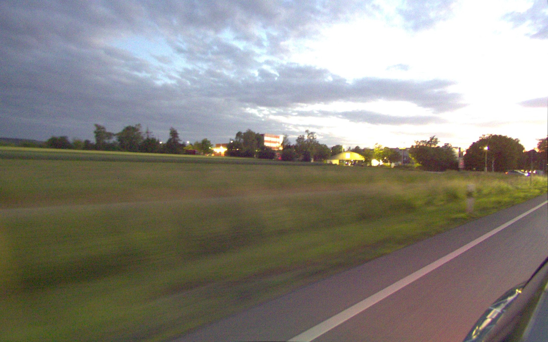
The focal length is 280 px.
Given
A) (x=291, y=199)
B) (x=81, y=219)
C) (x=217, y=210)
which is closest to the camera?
(x=81, y=219)

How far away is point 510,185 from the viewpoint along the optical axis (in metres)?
22.7

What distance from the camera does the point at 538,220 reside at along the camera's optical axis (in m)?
8.43

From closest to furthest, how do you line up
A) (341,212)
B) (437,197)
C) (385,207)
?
(341,212) < (385,207) < (437,197)

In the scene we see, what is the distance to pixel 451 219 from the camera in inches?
343

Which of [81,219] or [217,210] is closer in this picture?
[81,219]

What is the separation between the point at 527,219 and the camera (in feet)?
27.9

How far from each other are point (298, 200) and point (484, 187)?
49.9ft

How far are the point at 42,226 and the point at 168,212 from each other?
6.70 ft

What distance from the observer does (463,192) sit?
14.3 metres

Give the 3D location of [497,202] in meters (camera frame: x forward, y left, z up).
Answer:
(12.82, -10.27, -1.53)

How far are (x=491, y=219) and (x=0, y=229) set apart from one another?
1175cm

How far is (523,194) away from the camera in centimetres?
1645

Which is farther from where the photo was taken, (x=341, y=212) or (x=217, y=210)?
(x=341, y=212)

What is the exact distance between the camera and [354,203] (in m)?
8.80

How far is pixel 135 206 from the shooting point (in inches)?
226

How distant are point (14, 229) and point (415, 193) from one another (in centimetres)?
1284

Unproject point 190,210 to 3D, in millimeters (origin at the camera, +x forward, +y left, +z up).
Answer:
(6345, 1797, -924)

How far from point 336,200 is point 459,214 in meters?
3.80

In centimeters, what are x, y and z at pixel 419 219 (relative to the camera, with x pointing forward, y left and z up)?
(834, -440, -146)

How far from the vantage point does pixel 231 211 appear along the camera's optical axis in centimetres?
688

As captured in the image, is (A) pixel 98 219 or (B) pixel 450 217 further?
(B) pixel 450 217

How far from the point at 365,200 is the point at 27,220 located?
8214 millimetres
